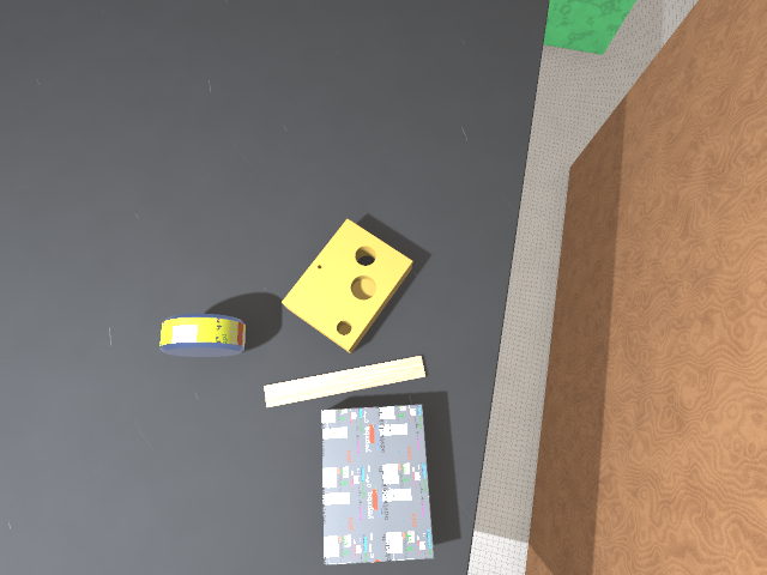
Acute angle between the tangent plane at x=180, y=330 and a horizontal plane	10 degrees
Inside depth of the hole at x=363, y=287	1.5 centimeters
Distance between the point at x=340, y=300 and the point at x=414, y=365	11.5 centimeters
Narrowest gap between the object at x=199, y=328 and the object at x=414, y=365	4.7 centimeters
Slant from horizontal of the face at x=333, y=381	0 degrees
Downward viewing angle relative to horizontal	74 degrees
